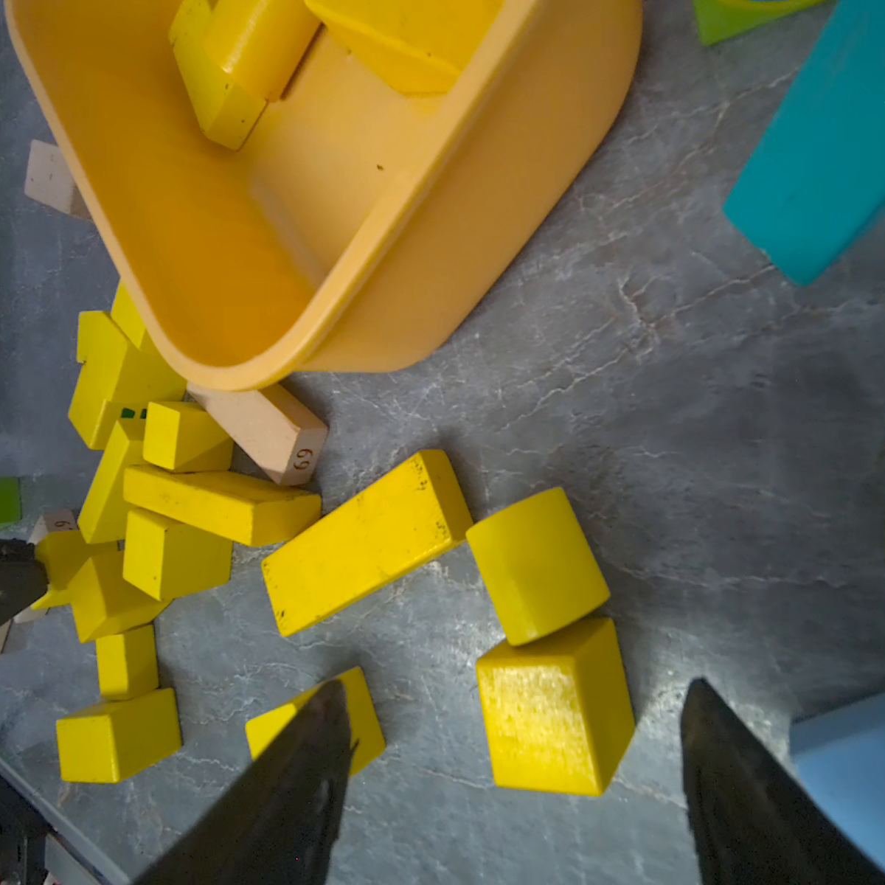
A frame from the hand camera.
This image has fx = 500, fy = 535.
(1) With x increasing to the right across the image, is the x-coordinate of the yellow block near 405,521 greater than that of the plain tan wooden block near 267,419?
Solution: yes
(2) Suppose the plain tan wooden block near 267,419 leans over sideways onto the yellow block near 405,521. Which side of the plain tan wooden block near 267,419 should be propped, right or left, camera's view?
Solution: right
